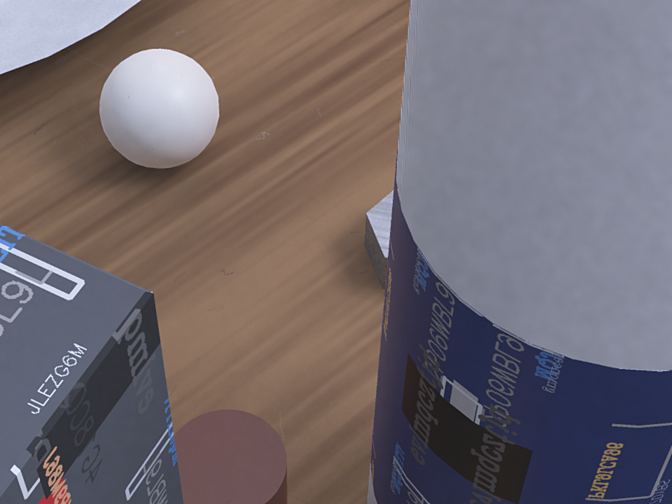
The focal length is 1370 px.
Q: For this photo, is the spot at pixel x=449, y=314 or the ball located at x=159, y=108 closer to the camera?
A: The spot at pixel x=449, y=314, it seems.
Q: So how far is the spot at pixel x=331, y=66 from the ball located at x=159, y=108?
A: roughly 0.086 m
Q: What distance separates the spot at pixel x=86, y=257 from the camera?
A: The spot at pixel x=86, y=257 sits about 0.445 m away.
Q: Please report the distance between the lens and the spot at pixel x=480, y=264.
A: That's 0.236 m.
